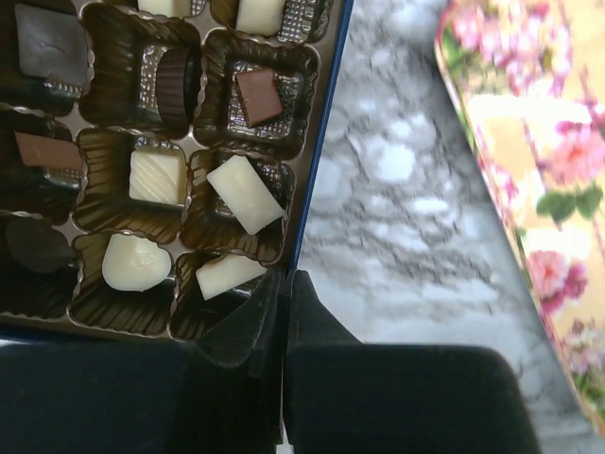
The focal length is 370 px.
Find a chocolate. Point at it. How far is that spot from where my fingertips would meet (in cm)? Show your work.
Where the fingertips would meet: at (288, 278), depth: about 14.9 cm
Chocolate: at (259, 96), depth: about 16.0 cm
Forward = object depth - fingertip depth = 16.0 - 14.9 = 1.1 cm
Right of the fingertips: about -1.3 cm
Down from the fingertips: about -7.7 cm
Distance = sqrt(forward^2 + right^2 + down^2) = sqrt(1.1^2 + (-1.3)^2 + (-7.7)^2) = 7.9 cm
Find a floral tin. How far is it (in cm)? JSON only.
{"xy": [522, 66], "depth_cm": 18.7}
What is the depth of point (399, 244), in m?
0.214
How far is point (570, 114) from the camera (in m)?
0.194
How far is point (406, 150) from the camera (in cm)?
19.9
